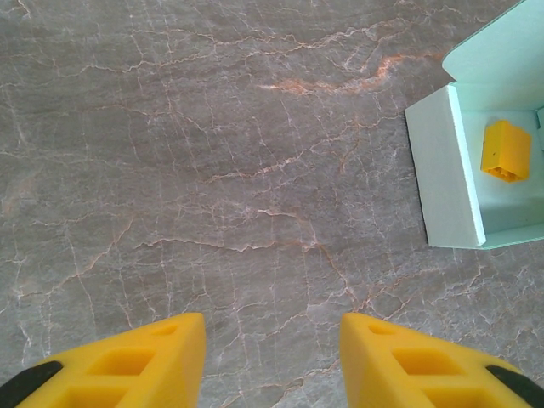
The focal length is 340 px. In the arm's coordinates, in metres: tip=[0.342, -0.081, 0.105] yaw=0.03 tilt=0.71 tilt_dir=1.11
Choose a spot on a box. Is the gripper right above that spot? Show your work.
Box: pixel (473, 210)
Where the gripper would land: (208, 295)
Error right in the image ≈ 0.147 m
Error up in the image ≈ 0.046 m
Image right, in the arm's axes = (cos(yaw), sin(yaw)) = (cos(0.03), sin(0.03)) = (1.000, 0.030)
Image up, in the arm's axes = (-sin(yaw), cos(yaw)) = (-0.030, 1.000)
Move = error right × image right + error up × image up = 0.147 × (1.000, 0.030) + 0.046 × (-0.030, 1.000) = (0.146, 0.050) m
Goal = tip + move = (0.342, -0.081) + (0.146, 0.050) = (0.488, -0.031) m
Length of the move = √(0.146² + 0.050²) = 0.154 m
Lined up (within 0.02 m)? 0.154 ≥ 0.02, so no
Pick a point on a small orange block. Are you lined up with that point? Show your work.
Small orange block: pixel (507, 144)
Where the gripper would land: (208, 295)
Error right in the image ≈ 0.220 m
Error up in the image ≈ 0.102 m
Image right, in the arm's axes = (cos(yaw), sin(yaw)) = (cos(0.03), sin(0.03)) = (1.000, 0.030)
Image up, in the arm's axes = (-sin(yaw), cos(yaw)) = (-0.030, 1.000)
Move = error right × image right + error up × image up = 0.220 × (1.000, 0.030) + 0.102 × (-0.030, 1.000) = (0.217, 0.109) m
Goal = tip + move = (0.342, -0.081) + (0.217, 0.109) = (0.559, 0.028) m
Length of the move = √(0.217² + 0.109²) = 0.243 m
Lined up (within 0.02 m)? 0.243 ≥ 0.02, so no
